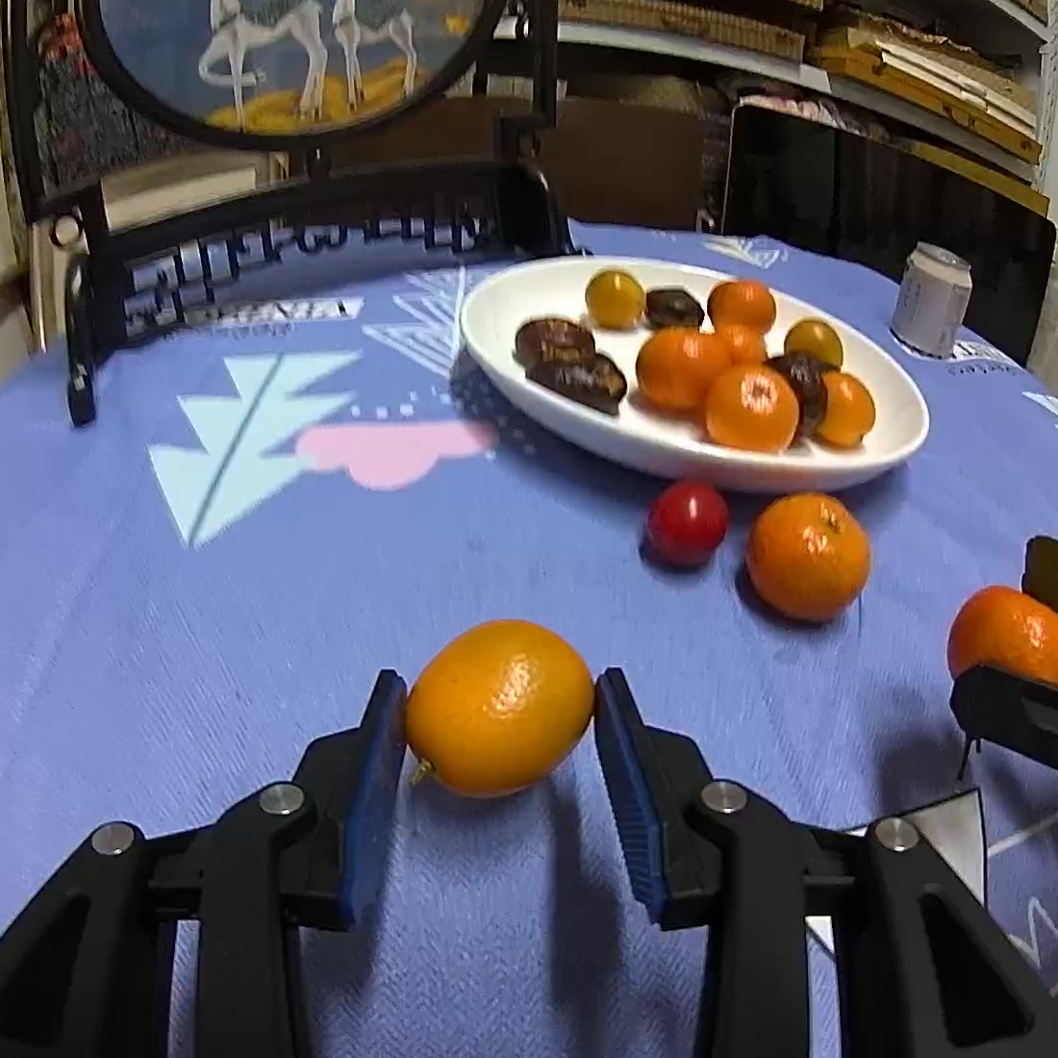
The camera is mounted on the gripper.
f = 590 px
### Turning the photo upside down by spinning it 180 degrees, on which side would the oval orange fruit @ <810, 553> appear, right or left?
left

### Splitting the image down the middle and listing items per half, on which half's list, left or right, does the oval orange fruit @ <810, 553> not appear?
left

